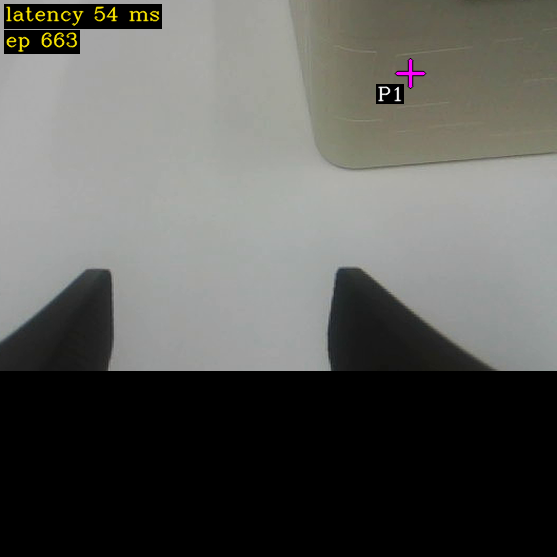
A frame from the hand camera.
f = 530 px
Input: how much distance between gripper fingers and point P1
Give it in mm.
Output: Around 246 mm, I'd say.
